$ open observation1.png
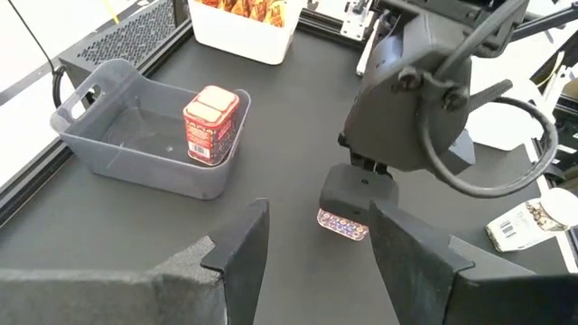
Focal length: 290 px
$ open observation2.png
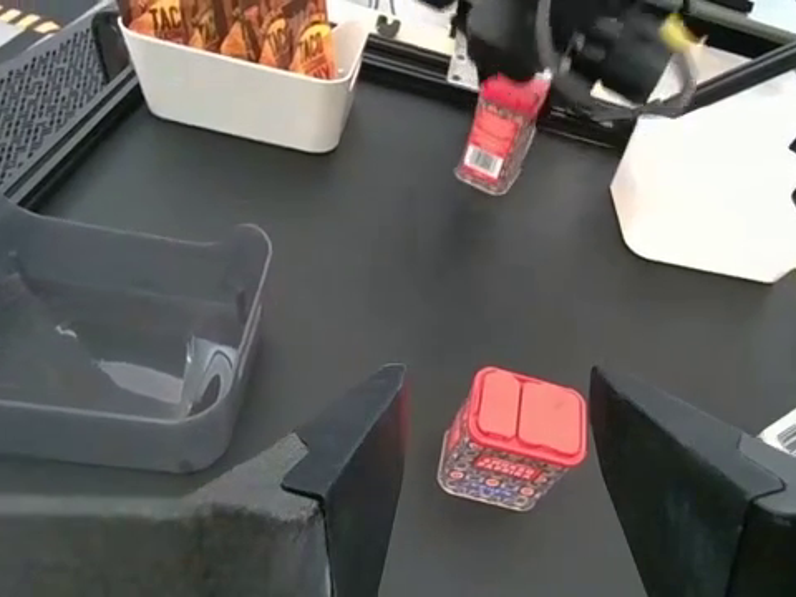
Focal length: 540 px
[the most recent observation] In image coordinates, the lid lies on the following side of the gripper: right.
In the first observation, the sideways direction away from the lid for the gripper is left.
